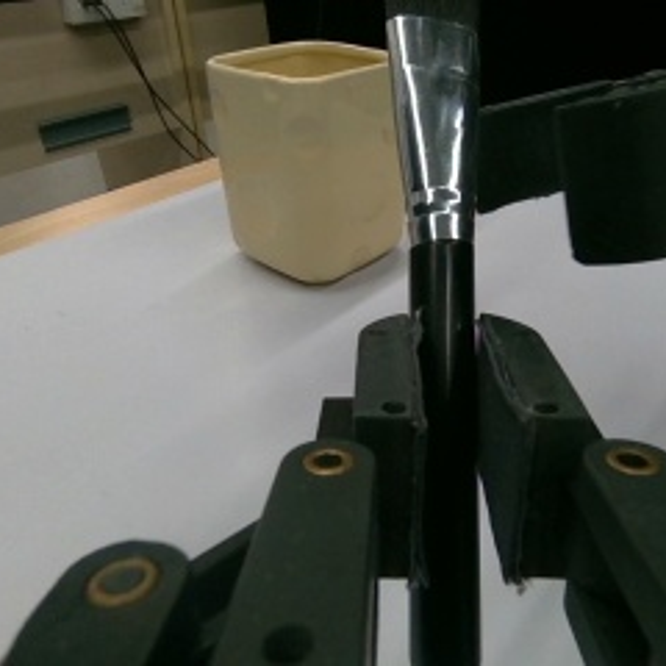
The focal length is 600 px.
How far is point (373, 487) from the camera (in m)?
0.064
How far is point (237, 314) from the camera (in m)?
0.310
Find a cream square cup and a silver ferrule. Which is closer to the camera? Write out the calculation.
Cream square cup: at (303, 115), depth ≈ 27.0 cm
Silver ferrule: at (428, 43), depth ≈ 9.9 cm
Depths: 9.9 < 27.0
Closer: silver ferrule
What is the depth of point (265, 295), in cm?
32.5
